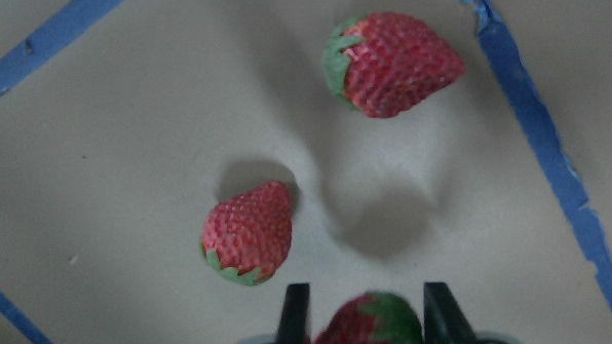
Need the vertical delta between the gripper's pointing axis and the red strawberry at (384, 61) in end-effector coordinates. Measure in cm.
=> up 8.2cm
